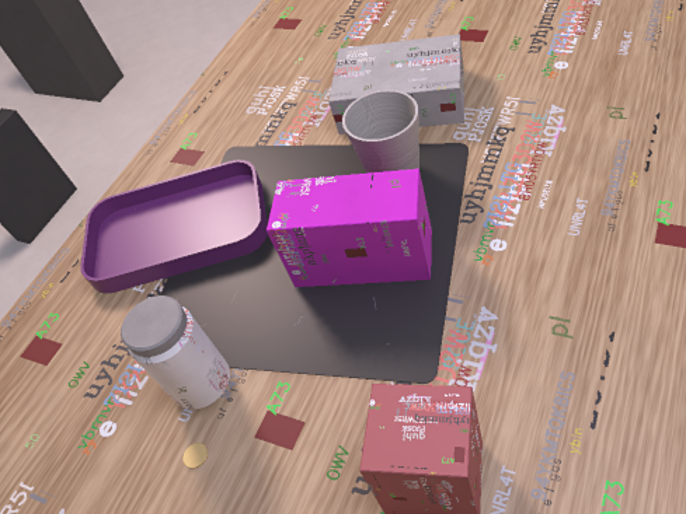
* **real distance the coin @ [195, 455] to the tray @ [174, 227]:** 30.3 centimeters
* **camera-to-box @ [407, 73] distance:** 82.8 centimeters
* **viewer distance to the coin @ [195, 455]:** 63.8 centimeters
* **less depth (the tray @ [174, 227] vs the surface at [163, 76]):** the tray @ [174, 227]
